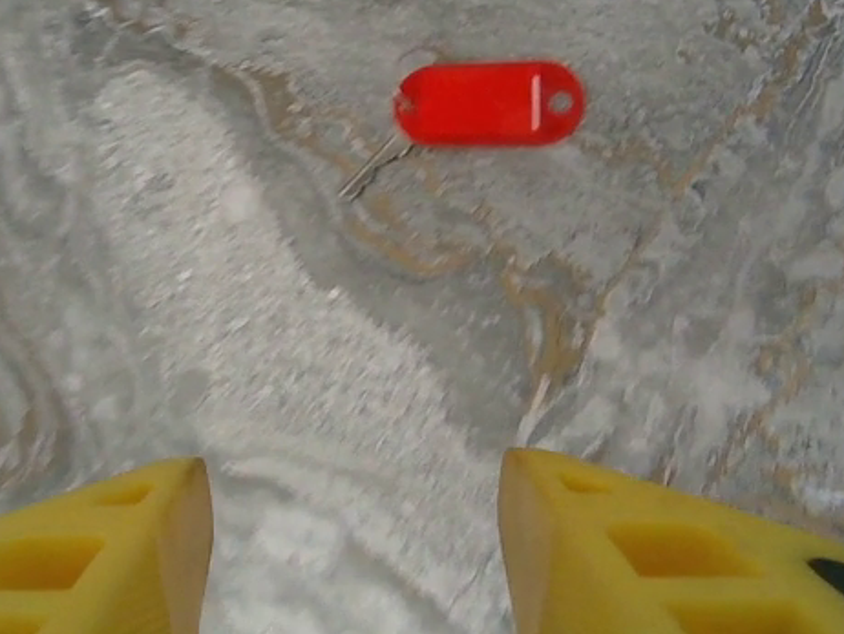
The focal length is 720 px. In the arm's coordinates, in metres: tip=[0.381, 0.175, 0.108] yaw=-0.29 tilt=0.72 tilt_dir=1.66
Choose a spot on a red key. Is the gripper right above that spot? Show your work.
Red key: at (474, 103)
Spot straight below the gripper: (469, 433)
Offset right in the picture: about 0.007 m
Offset up in the picture: about 0.084 m
Picture right, in the arm's axes = (cos(yaw), sin(yaw)) = (cos(-0.29), sin(-0.29)) = (0.958, -0.286)
Picture up, in the arm's axes = (-sin(yaw), cos(yaw)) = (0.286, 0.958)
Move = offset right * picture right + offset up * picture up = 0.007 * (0.958, -0.286) + 0.084 * (0.286, 0.958) = (0.031, 0.078) m
Target = tip + move = (0.381, 0.175) + (0.031, 0.078) = (0.412, 0.253) m
Length of the move = sqrt(0.031^2 + 0.078^2) = 0.084 m
Lined up (within 0.02 m)? 0.084 >= 0.02, so no
